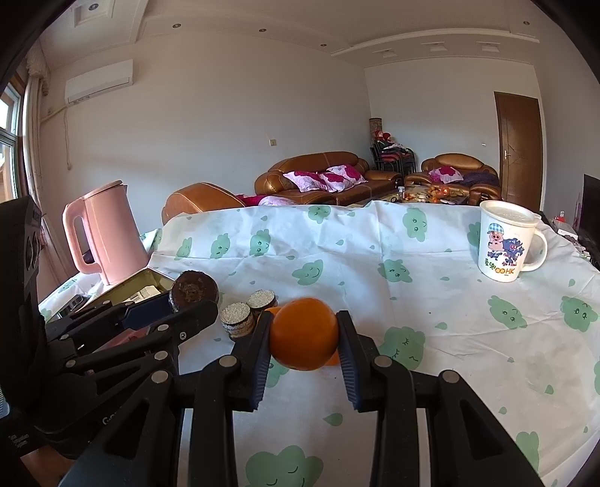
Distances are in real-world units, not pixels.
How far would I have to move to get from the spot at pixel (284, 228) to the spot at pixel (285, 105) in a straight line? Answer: 10 ft.
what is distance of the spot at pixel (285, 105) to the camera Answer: 9 ft.
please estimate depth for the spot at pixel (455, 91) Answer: 8 ft.
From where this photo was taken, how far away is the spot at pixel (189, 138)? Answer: 7 ft.
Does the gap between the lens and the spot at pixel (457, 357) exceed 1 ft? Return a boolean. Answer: False
